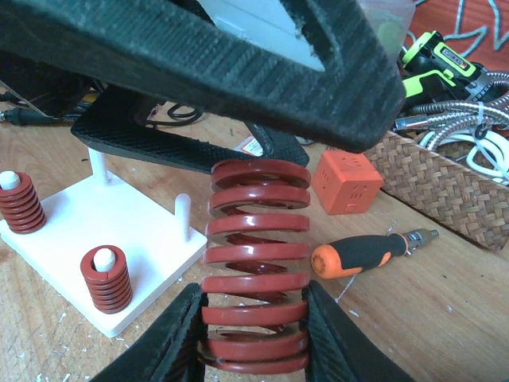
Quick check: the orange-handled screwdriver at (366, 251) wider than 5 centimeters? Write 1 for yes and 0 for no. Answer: 0
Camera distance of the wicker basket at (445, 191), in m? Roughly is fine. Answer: 0.38 meters
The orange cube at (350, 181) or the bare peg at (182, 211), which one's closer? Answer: The bare peg
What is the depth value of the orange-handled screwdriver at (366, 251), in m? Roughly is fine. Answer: 0.31 meters
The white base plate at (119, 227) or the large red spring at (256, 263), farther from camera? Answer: The white base plate
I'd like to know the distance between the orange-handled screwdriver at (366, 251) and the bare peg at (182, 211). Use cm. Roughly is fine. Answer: 19 centimeters
